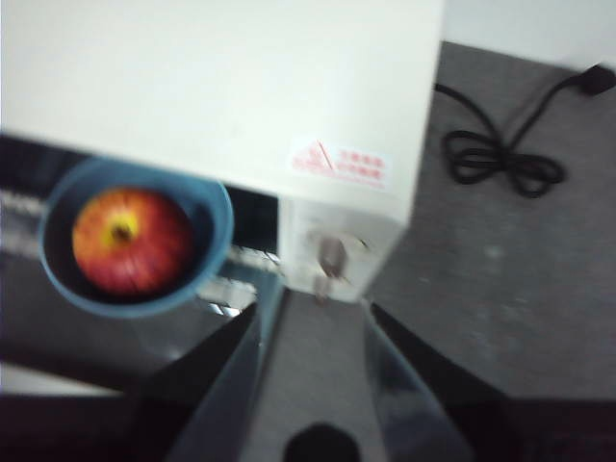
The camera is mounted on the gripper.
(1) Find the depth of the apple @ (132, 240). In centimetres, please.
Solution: 27
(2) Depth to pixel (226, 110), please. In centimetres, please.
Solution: 23
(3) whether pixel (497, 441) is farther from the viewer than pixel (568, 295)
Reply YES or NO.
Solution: NO
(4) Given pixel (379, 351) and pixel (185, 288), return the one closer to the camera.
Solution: pixel (379, 351)
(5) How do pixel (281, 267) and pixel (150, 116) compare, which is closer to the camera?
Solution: pixel (150, 116)
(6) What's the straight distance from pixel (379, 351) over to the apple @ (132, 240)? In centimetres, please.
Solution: 21
